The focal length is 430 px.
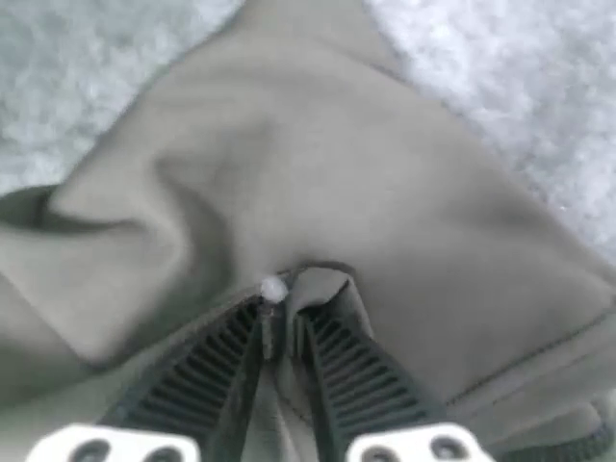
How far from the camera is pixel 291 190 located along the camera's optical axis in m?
0.139

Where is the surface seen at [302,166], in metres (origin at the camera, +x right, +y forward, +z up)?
(-0.005, 0.138, 0.021)

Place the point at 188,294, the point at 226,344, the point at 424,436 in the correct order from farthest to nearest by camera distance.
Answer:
the point at 188,294 → the point at 226,344 → the point at 424,436

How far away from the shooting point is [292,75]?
13.1cm

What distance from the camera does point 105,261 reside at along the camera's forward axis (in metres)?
0.132

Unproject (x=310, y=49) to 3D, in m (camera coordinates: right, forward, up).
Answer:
(-0.002, 0.130, 0.054)

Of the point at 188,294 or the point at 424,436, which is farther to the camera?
the point at 188,294

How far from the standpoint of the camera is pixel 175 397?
9.3 cm

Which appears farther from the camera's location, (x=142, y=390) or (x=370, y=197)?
(x=370, y=197)

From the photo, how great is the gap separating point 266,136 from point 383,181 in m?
0.040

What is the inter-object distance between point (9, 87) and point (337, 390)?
11.8cm

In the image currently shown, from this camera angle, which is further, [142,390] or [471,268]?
[471,268]

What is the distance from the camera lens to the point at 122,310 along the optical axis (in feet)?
0.442

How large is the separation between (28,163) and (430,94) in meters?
0.119

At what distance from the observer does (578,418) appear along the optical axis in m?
0.157

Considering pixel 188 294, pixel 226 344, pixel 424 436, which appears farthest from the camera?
pixel 188 294

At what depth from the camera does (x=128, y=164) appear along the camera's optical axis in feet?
0.424

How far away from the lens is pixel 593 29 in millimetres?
131

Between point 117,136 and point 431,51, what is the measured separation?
3.75 inches

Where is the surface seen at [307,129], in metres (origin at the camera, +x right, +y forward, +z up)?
(-0.003, 0.136, 0.032)

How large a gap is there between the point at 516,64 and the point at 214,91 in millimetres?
91

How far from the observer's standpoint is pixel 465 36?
5.02 inches

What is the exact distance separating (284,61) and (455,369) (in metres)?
0.120
